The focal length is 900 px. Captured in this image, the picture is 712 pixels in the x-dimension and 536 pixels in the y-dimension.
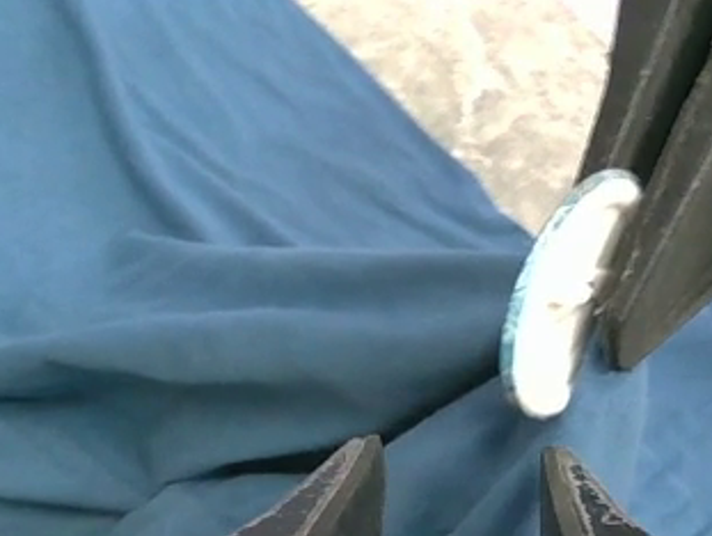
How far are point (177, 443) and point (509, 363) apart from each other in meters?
0.180

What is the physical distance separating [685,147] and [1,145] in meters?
0.305

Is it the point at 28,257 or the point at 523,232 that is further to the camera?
the point at 523,232

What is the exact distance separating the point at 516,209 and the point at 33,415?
0.303 metres

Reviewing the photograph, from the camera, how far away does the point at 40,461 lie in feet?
0.971

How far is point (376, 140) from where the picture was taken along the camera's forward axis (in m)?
0.497

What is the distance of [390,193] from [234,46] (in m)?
0.110

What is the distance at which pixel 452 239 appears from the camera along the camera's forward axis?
0.472m

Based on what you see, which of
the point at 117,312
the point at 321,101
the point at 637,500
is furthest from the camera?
the point at 321,101

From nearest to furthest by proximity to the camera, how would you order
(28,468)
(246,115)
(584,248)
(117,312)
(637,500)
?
(584,248) < (28,468) < (117,312) < (637,500) < (246,115)

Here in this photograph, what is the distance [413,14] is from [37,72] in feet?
0.879

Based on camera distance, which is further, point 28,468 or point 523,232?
point 523,232

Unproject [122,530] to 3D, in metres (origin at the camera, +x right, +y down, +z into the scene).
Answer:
(-0.073, 0.083, 0.290)

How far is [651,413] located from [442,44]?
285 millimetres

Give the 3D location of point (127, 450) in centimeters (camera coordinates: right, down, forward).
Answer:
(-7.4, 6.0, 30.3)

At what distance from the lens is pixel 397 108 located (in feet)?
1.717

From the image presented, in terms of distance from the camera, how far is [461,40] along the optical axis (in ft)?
2.013

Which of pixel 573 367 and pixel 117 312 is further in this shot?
pixel 117 312

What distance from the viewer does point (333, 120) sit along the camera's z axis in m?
0.488

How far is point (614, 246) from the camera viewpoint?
14.5cm

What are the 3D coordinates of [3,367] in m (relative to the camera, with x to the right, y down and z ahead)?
(-0.111, 0.033, 0.303)

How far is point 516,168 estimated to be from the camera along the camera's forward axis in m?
0.547

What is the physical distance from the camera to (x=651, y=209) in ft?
0.461
